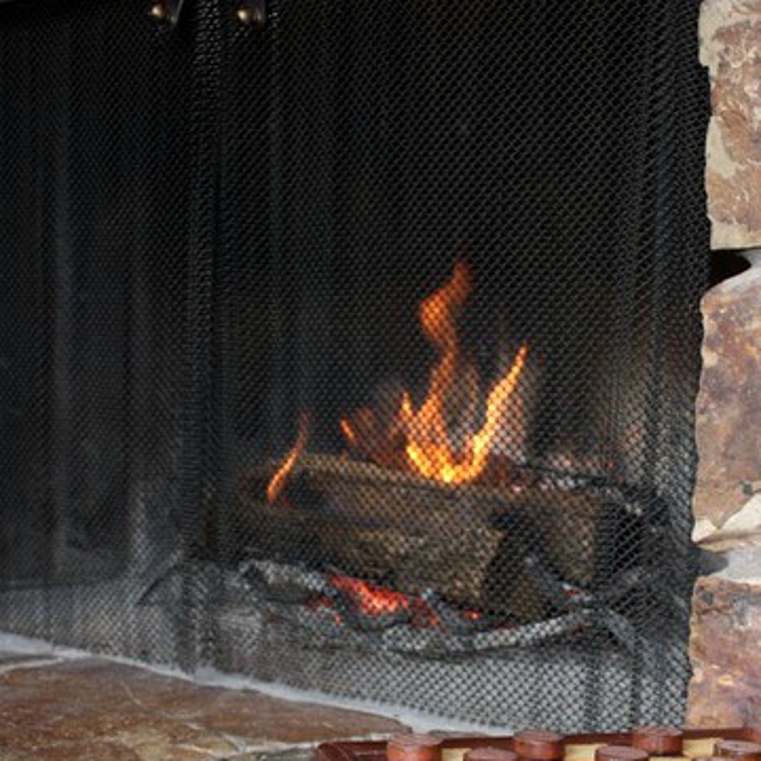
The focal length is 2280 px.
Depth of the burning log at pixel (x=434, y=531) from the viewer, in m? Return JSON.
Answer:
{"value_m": 2.138}
